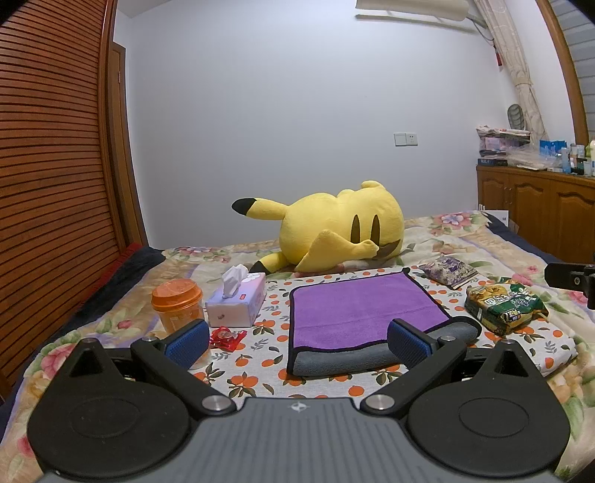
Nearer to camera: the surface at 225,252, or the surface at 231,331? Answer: the surface at 231,331
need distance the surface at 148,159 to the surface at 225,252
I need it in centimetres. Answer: 126.7 centimeters
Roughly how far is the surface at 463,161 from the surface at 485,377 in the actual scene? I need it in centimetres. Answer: 219.4 centimeters
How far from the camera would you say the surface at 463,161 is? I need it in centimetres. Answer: 174.4 centimeters
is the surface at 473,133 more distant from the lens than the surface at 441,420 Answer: yes
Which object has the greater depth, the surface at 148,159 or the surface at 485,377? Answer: the surface at 148,159
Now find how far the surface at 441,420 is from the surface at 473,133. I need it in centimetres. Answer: 230.3 centimeters
